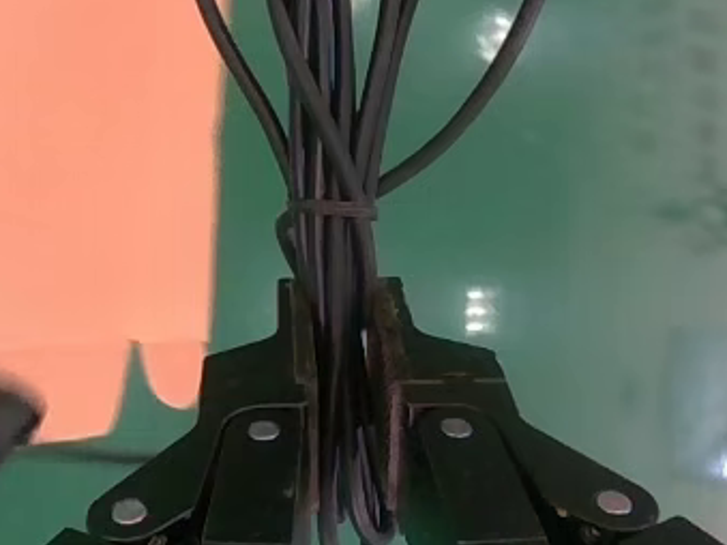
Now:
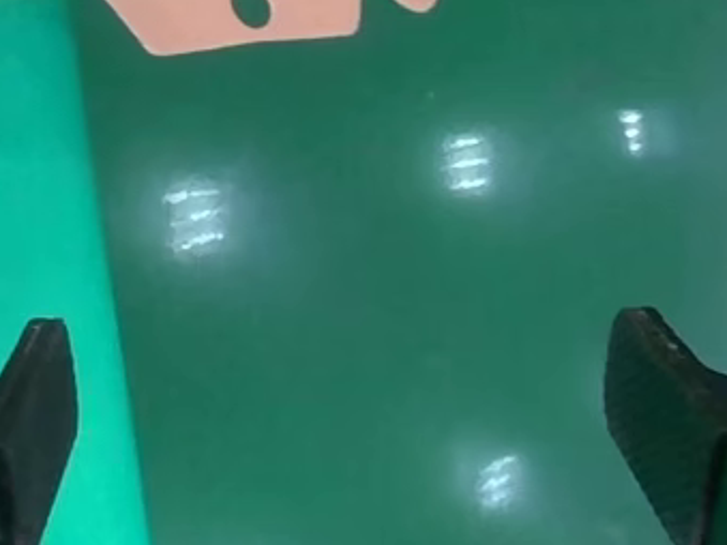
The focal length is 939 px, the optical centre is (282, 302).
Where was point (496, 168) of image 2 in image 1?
hidden
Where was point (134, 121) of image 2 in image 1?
out of view
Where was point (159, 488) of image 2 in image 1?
out of view
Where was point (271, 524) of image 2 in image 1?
out of view
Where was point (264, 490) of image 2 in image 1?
out of view
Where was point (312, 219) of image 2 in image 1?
out of view
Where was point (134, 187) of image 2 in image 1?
out of view
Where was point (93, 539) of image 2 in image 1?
out of view
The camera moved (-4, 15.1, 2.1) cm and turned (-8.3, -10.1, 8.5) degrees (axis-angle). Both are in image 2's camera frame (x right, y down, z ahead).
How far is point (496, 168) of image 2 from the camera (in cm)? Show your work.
In image 1: hidden, so can't triangulate
Estimated depth ≈ 70.7 cm
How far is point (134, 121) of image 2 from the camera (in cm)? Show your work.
In image 1: out of view, so can't triangulate
Estimated depth ≈ 49.4 cm
